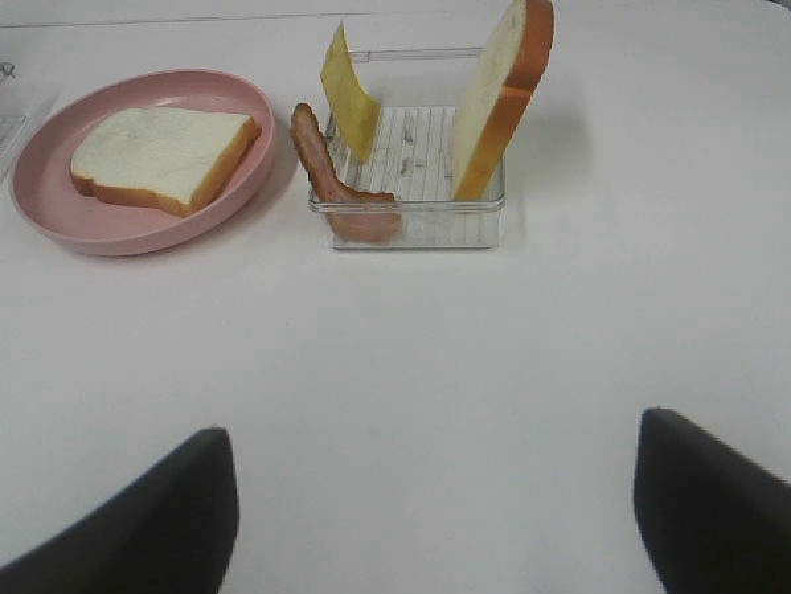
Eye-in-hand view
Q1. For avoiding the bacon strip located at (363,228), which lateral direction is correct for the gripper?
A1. right

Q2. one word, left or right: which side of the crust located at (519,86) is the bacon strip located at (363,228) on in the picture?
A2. left

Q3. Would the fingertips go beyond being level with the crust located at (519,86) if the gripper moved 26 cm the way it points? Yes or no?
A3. No.

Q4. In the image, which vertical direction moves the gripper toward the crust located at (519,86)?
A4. up

